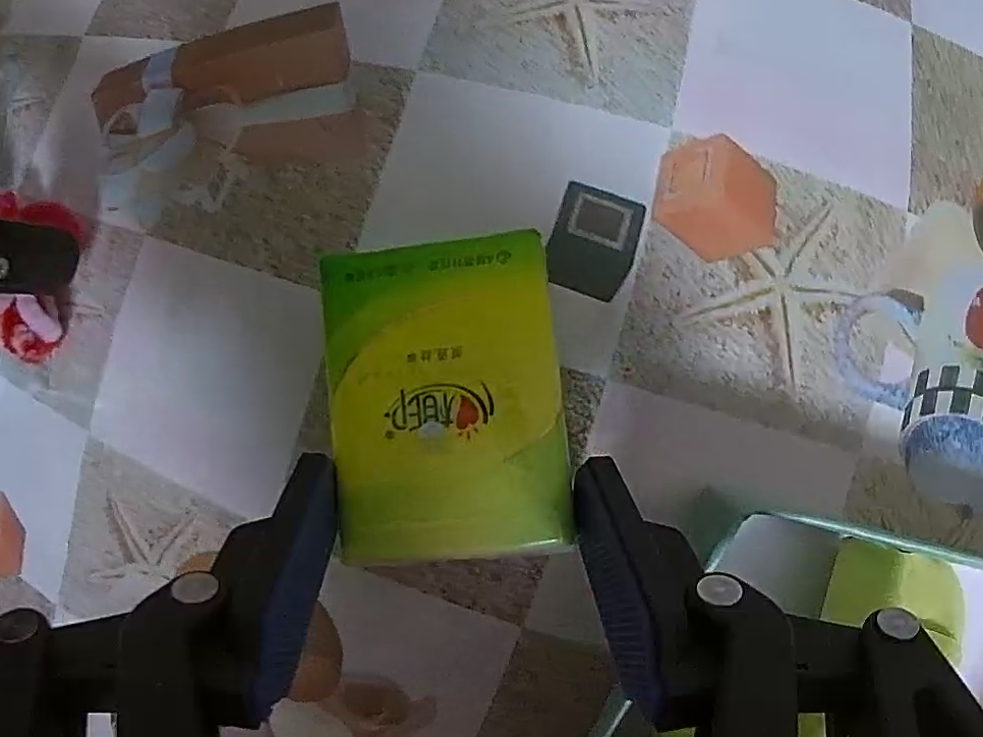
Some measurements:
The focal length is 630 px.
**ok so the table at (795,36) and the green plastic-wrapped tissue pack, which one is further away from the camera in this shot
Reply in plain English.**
The table is the more distant one.

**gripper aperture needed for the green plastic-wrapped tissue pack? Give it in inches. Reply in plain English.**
About 1.8 in.

